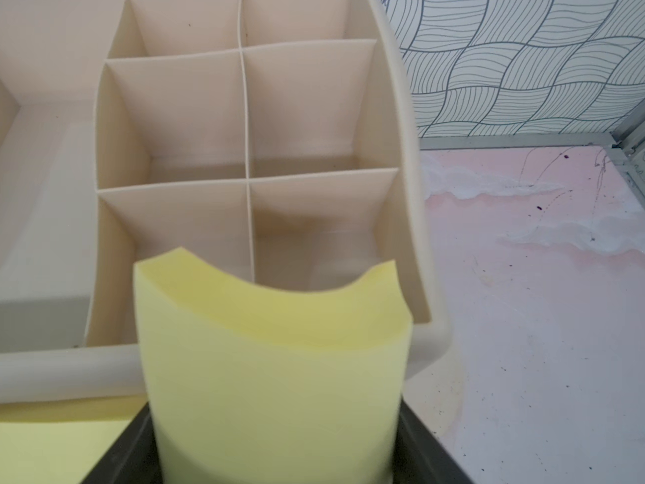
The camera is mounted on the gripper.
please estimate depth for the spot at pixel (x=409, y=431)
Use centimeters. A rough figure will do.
About 9 centimeters.
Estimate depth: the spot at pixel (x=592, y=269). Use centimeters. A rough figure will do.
Roughly 43 centimeters from the viewpoint.
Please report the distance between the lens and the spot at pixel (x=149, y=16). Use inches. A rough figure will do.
It's roughly 6 inches from the lens.
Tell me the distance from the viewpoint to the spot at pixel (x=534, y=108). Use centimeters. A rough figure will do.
Depth: 51 centimeters.
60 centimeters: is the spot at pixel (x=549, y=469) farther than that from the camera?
no
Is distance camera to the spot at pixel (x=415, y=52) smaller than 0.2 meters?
no
